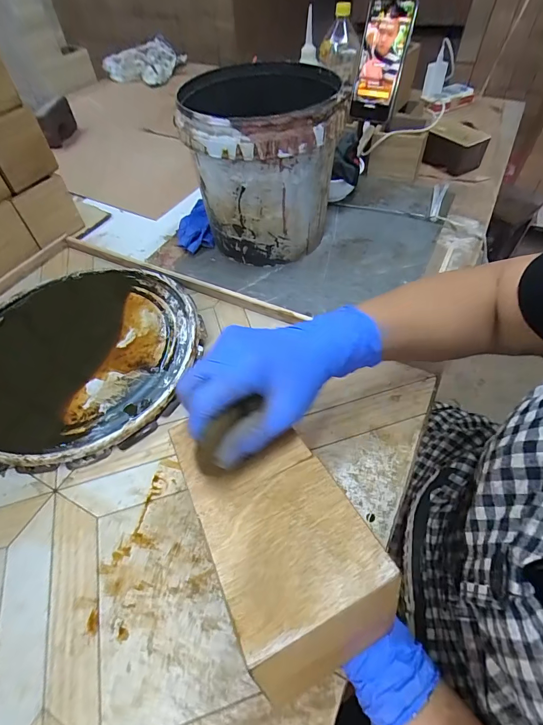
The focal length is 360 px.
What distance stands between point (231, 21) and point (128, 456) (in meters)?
1.419

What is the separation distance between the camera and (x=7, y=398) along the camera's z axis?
0.662m

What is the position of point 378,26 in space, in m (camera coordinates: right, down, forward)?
(0.165, -0.517, 0.560)

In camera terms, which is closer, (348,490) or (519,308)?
(519,308)

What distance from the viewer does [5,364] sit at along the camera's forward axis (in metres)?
0.655

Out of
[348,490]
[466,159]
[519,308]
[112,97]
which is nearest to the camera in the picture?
[519,308]

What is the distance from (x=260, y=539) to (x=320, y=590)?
4.3cm

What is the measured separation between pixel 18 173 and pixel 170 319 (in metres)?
0.309

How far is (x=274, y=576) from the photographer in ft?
0.640

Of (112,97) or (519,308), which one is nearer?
(519,308)

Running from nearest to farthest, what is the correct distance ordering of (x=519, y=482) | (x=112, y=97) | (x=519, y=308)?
(x=519, y=482)
(x=519, y=308)
(x=112, y=97)

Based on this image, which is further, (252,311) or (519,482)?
(252,311)

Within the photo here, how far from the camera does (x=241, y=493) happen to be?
0.239 m

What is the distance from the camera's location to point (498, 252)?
50.01 inches

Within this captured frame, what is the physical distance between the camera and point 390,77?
60.9cm

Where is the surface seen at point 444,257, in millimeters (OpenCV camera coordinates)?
(263, -160, 553)

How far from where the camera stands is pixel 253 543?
0.210 m

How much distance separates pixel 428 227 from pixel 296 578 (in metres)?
0.569

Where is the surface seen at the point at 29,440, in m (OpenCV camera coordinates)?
(-0.455, 0.147, 0.682)

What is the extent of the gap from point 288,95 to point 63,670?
2.228 feet

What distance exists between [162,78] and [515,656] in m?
1.415

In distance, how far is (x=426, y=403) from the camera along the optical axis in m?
0.399

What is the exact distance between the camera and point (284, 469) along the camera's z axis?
24.9 centimetres
